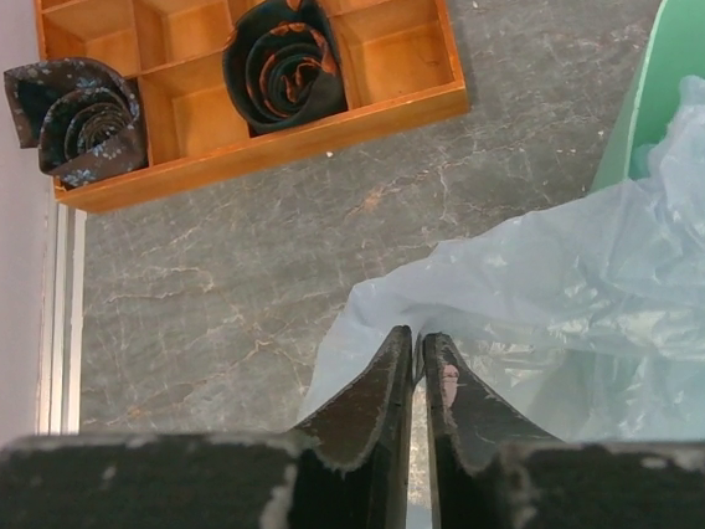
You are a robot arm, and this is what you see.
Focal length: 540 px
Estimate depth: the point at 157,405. ~0.474 m
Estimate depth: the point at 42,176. ~0.578 m
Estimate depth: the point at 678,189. ~0.153 m
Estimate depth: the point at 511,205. ~0.417 m
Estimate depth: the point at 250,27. ~0.421 m
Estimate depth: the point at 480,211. ~0.423 m
